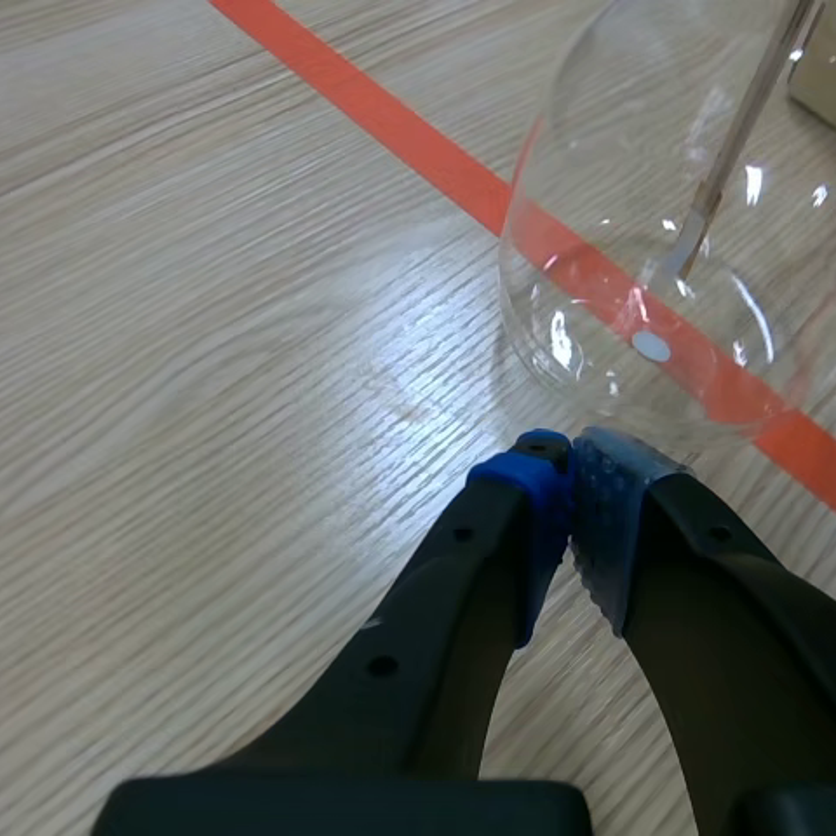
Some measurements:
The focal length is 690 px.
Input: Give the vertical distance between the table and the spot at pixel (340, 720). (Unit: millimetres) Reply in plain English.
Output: Its height is 93 millimeters.
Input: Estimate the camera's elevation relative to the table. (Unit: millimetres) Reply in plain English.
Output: The camera is at 160 millimeters.
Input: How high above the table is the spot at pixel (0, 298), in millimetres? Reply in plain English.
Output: Its height is 0 millimeters.
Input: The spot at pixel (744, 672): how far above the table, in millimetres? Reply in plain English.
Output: It's 81 millimeters up.
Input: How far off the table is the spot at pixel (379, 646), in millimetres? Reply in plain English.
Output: It's 86 millimeters up.
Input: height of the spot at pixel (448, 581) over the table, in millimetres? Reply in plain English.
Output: It's 80 millimeters up.
